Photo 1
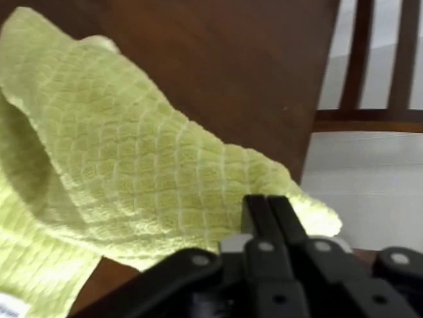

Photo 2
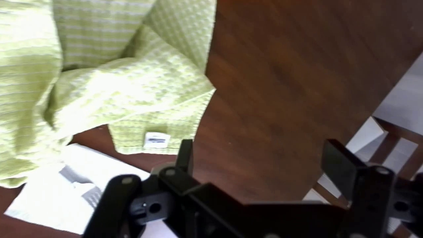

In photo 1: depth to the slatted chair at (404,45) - 1112 mm
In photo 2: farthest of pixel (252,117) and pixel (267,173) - Pixel (267,173)
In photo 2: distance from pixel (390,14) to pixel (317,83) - 190 mm
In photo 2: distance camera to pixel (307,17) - 390 mm
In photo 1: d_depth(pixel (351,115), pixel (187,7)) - 532 mm
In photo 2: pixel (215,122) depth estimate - 402 mm
